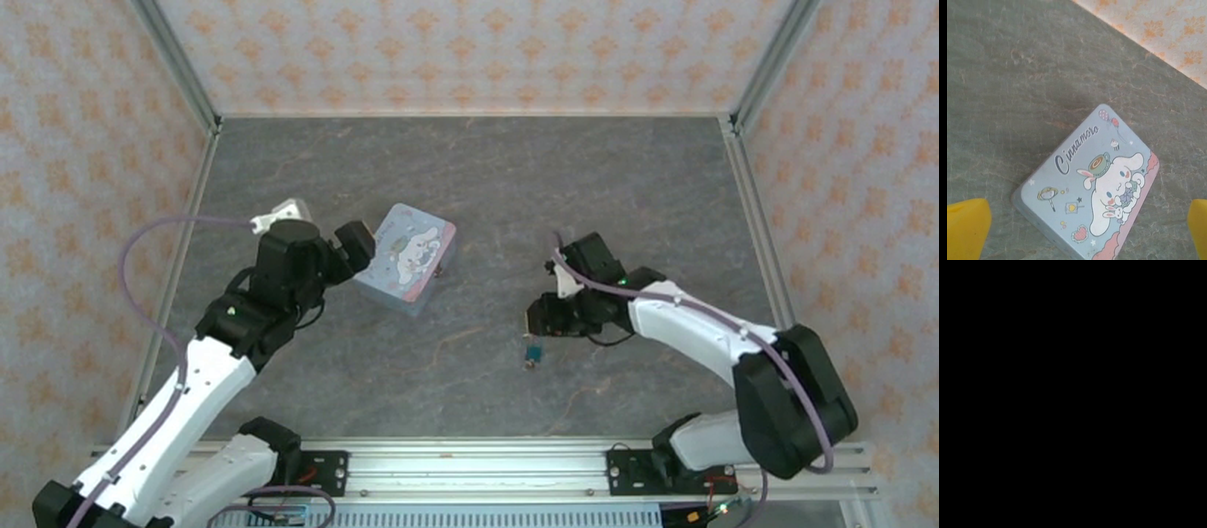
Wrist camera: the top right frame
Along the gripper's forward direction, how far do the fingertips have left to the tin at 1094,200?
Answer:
Roughly 115 millimeters.
